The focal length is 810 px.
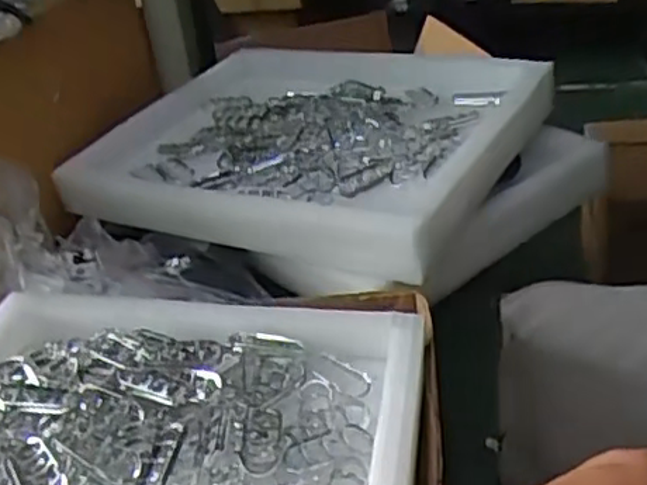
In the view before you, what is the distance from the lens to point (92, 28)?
71.0 cm

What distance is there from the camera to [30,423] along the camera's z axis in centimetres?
44.7

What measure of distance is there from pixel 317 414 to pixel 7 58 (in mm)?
387

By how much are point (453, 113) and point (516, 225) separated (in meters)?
0.12

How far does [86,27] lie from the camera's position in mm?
700

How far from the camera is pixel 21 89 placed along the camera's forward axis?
0.65 m

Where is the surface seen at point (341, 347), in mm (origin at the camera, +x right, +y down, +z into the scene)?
(11, 66, 507)

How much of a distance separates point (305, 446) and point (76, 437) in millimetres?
124

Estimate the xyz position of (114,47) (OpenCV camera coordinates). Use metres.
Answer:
(-0.195, -0.183, 0.762)

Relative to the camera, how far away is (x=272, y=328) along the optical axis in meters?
0.51

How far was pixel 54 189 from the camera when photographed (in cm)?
69.6

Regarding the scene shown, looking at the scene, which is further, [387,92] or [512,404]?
[512,404]

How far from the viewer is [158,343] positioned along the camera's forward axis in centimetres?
49.8

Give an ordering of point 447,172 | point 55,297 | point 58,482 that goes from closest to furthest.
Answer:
point 58,482 < point 55,297 < point 447,172

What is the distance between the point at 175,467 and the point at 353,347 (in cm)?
13.6

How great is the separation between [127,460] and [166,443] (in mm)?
23

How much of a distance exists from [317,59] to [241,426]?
18.21 inches

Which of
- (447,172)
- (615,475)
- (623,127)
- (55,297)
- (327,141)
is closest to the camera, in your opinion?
(615,475)

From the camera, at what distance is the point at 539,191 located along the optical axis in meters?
0.65

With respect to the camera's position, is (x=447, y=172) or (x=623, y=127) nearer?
(x=447, y=172)

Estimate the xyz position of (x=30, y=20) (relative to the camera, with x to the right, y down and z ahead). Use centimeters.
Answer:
(-23.3, -17.6, 64.8)

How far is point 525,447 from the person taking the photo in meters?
0.98
